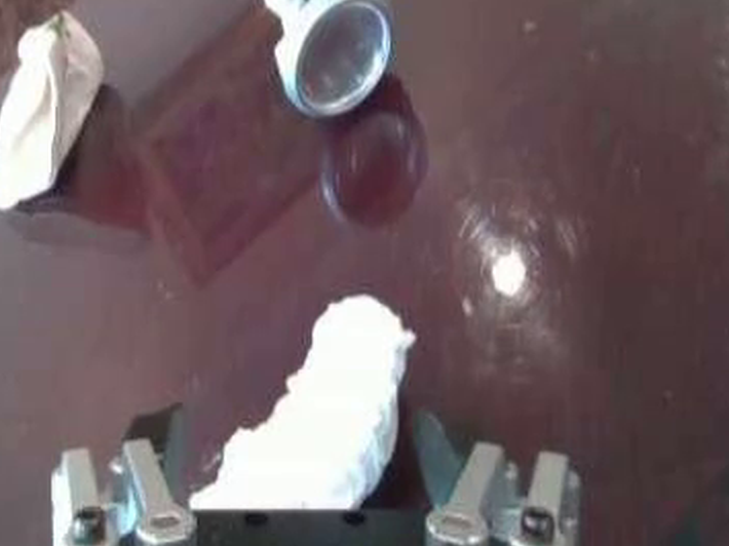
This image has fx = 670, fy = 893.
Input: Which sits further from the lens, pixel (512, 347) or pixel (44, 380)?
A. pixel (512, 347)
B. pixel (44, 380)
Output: B
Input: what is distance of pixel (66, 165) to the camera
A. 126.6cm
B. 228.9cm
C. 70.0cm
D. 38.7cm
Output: D
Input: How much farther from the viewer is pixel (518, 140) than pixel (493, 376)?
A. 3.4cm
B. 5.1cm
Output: B
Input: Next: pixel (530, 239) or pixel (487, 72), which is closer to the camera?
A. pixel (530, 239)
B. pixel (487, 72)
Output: A
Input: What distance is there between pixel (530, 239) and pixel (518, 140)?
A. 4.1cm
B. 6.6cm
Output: A
